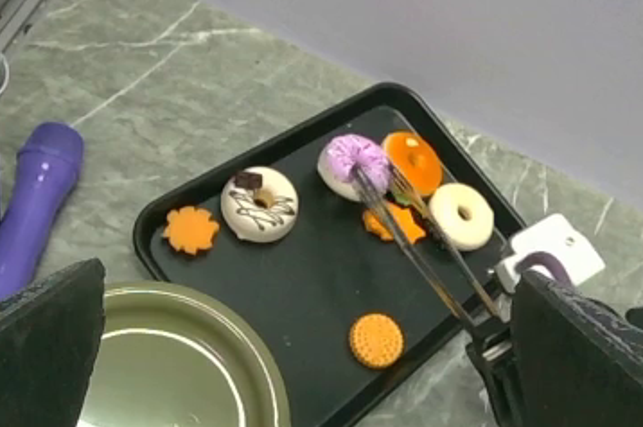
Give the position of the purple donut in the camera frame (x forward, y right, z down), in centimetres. (63.6, 1.4, -4.4)
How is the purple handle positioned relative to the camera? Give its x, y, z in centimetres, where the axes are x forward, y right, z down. (54.2, -21.8, -3.1)
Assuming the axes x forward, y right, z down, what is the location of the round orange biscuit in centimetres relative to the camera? (60.7, 3.8, 12.1)
